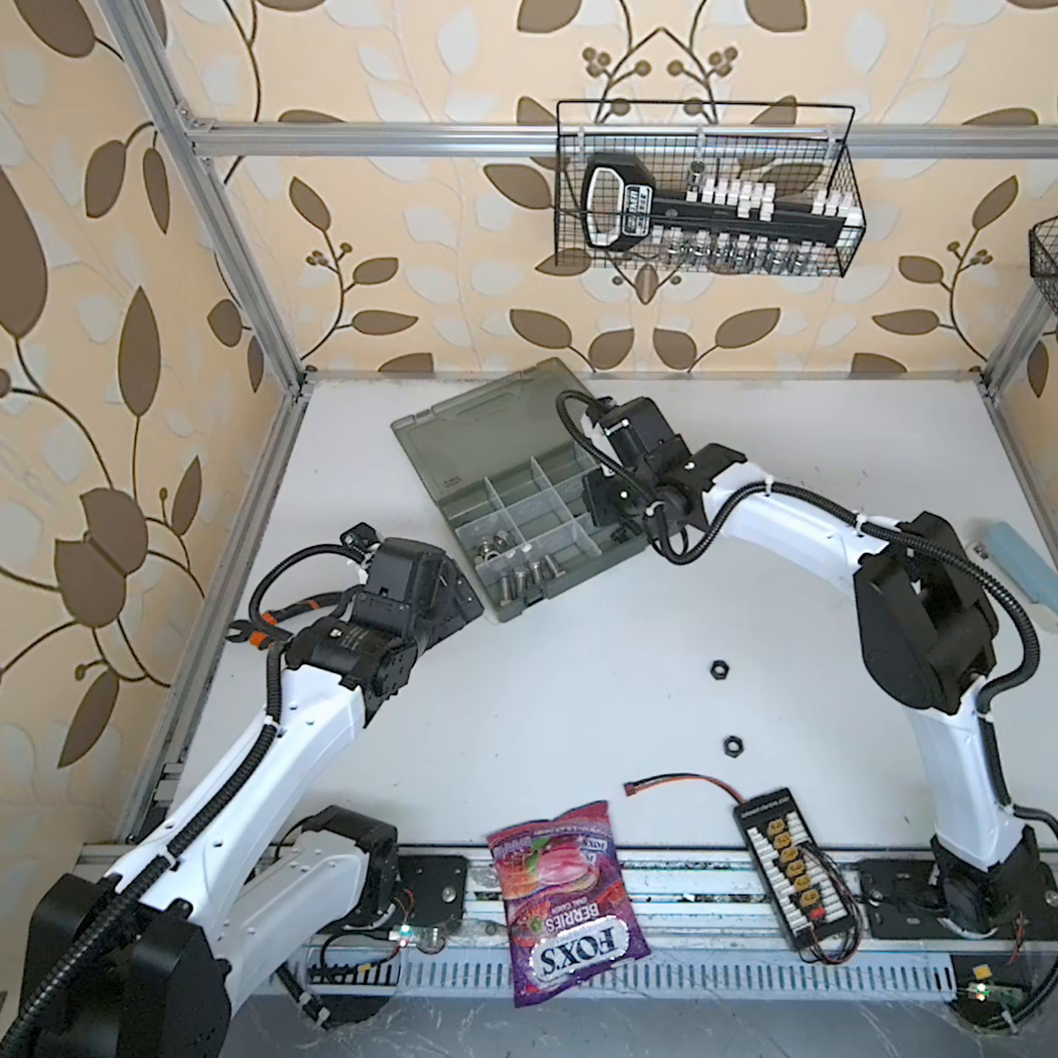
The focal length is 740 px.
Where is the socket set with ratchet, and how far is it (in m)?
(699, 224), 0.861 m
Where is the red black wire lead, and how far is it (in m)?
(629, 786), 0.823 m
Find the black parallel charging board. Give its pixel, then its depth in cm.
(804, 894), 73.6 cm
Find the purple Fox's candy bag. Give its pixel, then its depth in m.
(572, 916), 0.719 m
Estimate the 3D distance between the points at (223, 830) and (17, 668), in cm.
40.2
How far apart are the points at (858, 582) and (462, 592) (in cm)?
42.1
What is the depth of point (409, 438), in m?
1.14
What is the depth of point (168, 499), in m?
0.94
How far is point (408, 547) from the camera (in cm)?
63.8
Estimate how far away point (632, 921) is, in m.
0.73
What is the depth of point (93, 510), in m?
0.79
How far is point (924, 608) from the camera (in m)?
0.58
